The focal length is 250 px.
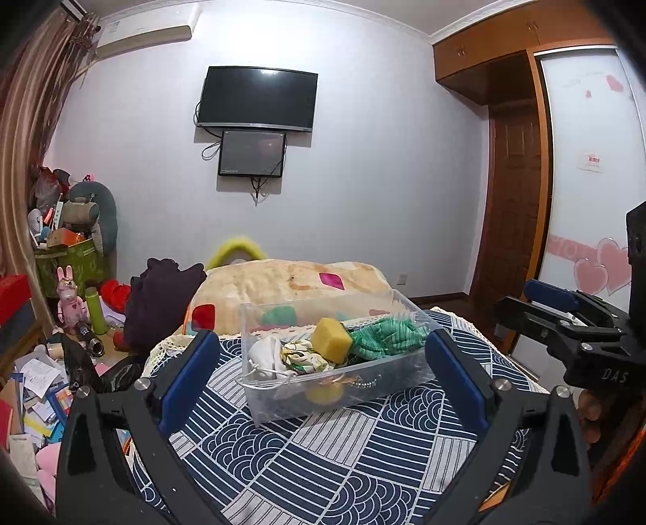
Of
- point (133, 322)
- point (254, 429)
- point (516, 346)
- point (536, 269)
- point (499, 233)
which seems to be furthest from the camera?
point (499, 233)

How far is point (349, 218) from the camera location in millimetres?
1737

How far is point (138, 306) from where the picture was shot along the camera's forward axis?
59.8 centimetres

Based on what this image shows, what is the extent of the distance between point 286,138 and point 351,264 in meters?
0.935

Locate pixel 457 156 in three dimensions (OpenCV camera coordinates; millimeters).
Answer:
(1210, -951, 1871)

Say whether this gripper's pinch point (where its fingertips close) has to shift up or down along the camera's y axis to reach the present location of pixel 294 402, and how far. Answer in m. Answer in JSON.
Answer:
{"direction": "down", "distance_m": 0.113}

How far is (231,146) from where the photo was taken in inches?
51.61

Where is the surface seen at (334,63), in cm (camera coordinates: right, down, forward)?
(7.9, -143.4, 137.1)

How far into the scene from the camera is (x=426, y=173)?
5.976 ft

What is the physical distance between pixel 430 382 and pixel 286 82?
66.51 inches

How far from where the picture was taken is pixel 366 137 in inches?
63.08

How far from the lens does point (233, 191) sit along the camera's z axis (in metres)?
1.459

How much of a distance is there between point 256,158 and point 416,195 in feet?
4.092

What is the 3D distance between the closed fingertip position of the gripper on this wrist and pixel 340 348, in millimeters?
139

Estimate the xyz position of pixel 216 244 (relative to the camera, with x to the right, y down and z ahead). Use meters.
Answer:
(-0.703, -0.117, 1.521)

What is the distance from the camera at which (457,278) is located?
7.402 ft

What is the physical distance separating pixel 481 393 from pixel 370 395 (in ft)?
0.774

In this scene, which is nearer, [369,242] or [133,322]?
[133,322]

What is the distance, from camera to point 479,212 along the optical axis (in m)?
2.093

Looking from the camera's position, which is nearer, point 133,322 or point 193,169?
point 133,322

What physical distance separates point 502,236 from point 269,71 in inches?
89.81

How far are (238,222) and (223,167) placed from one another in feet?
1.218

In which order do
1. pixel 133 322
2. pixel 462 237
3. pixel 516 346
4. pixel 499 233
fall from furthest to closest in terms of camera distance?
1. pixel 462 237
2. pixel 499 233
3. pixel 516 346
4. pixel 133 322

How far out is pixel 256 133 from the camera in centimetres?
132.9

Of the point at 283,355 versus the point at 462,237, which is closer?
the point at 283,355

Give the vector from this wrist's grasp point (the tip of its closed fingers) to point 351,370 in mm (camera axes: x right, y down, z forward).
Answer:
(28, 75, 105)

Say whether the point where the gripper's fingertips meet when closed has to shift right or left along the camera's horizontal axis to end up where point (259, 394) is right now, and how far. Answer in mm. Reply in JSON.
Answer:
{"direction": "left", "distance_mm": 62}
